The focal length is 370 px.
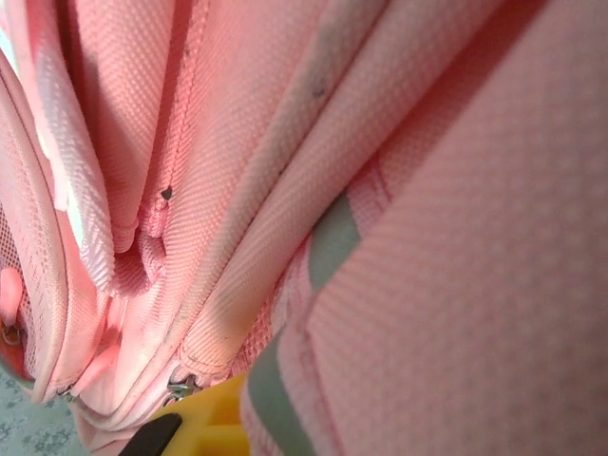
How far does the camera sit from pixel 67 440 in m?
0.633

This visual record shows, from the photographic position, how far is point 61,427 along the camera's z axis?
0.635 metres

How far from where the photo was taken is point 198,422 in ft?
0.200

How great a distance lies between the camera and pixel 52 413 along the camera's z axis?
0.636 m

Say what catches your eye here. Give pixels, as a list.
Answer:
- zipper slider (180,388)
